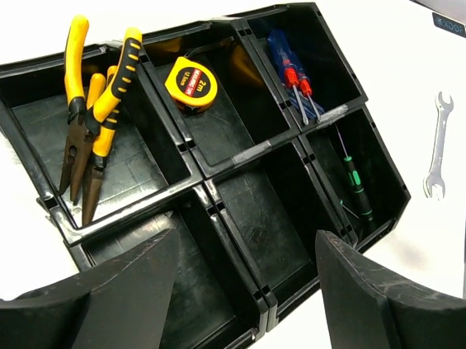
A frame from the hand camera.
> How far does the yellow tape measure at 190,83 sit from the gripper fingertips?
approximately 27.3cm
